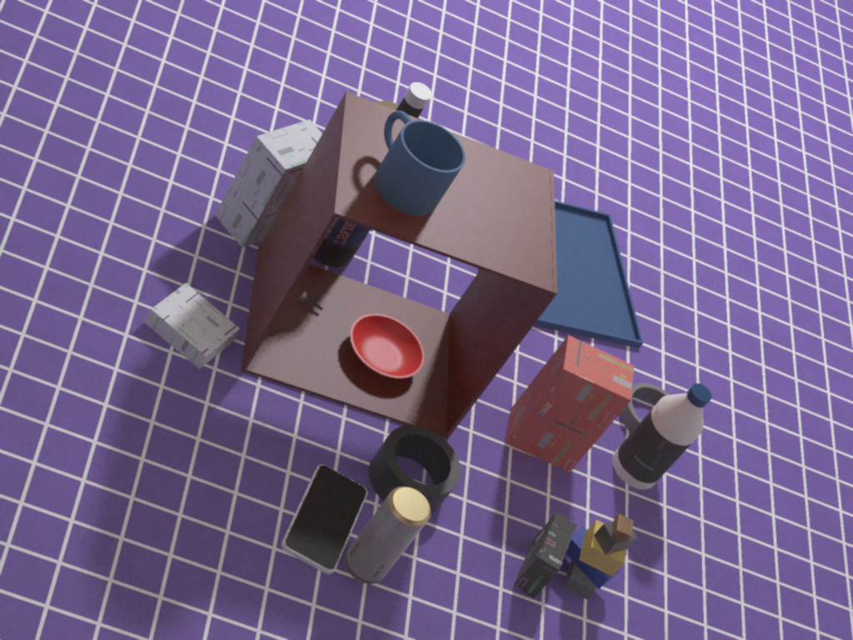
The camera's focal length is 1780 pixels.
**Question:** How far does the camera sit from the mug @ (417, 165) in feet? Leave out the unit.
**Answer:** 6.7

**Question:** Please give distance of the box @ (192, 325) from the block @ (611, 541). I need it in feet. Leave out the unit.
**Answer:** 1.9

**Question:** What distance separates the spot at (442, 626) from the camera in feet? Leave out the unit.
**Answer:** 6.9

